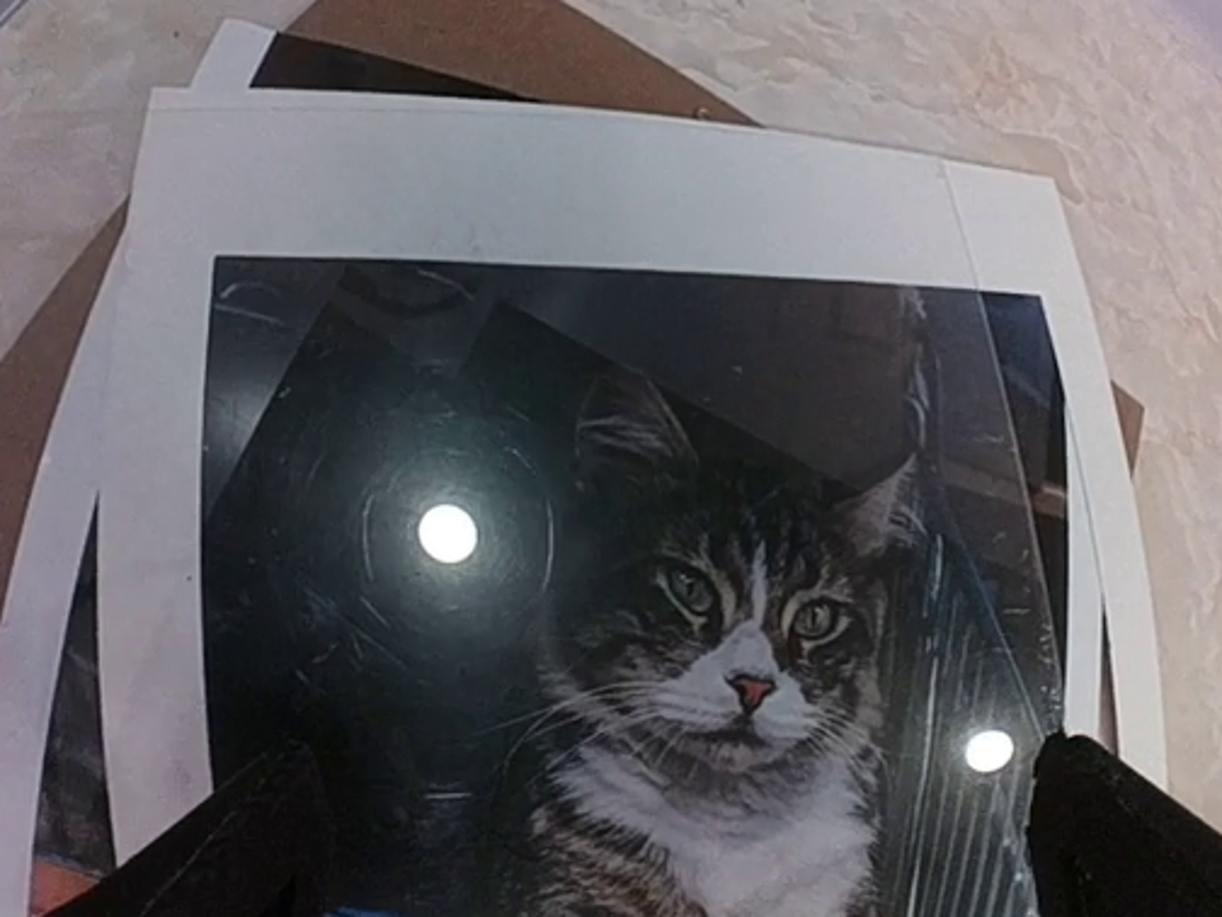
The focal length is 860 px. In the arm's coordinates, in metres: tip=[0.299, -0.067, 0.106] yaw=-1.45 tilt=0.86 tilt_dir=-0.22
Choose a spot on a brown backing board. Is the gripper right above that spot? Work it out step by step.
Brown backing board: pixel (447, 3)
Spot straight below the gripper: (520, 744)
Gap right in the picture ≈ -0.031 m
Gap up in the picture ≈ 0.202 m
Picture right, in the arm's axes = (cos(yaw), sin(yaw)) = (cos(-1.45), sin(-1.45)) = (0.121, -0.993)
Picture up, in the arm's axes = (-sin(yaw), cos(yaw)) = (0.993, 0.121)
Move = gap right * picture right + gap up * picture up = -0.031 * (0.121, -0.993) + 0.202 * (0.993, 0.121) = (0.197, 0.055) m
Goal = tip + move = (0.299, -0.067) + (0.197, 0.055) = (0.496, -0.012) m
Length of the move = sqrt(0.197^2 + 0.055^2) = 0.205 m
Lined up (within 0.02 m)? 0.205 >= 0.02, so no
